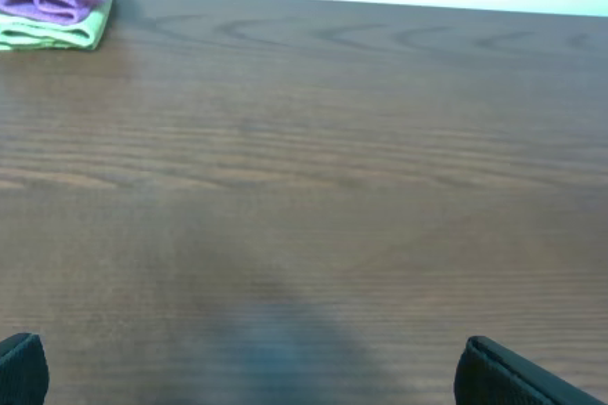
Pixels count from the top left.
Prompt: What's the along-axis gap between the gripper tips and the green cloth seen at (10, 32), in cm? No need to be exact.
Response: about 37 centimetres

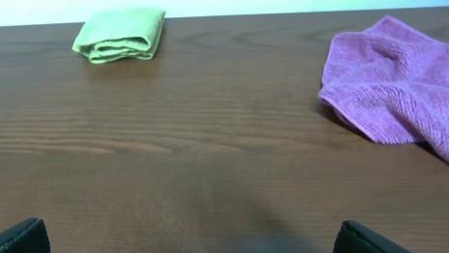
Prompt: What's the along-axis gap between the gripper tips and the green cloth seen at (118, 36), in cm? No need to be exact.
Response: about 39 centimetres

